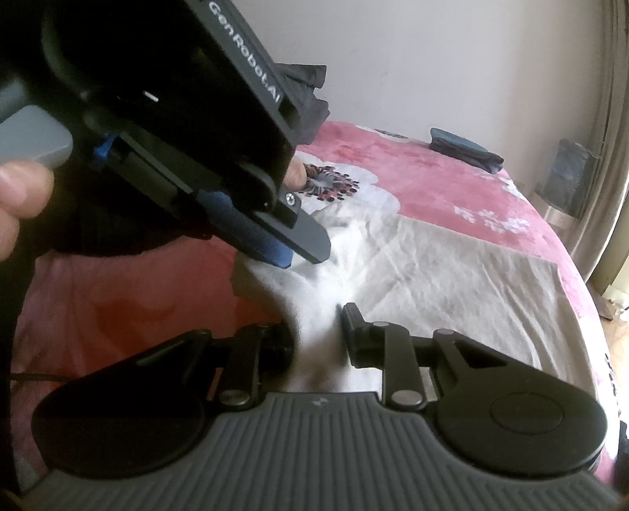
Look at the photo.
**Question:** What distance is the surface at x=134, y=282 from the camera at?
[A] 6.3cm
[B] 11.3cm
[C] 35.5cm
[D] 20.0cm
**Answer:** D

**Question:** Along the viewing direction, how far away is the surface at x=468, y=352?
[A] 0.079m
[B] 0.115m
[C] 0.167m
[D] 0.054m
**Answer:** A

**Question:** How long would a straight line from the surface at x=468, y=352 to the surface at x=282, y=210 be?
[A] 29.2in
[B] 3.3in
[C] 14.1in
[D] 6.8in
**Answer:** B

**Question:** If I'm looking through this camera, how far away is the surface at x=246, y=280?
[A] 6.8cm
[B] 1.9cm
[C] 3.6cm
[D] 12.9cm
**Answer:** D

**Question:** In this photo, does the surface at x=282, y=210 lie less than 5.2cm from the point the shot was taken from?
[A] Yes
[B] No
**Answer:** B

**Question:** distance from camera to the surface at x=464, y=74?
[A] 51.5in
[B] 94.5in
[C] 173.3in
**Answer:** A

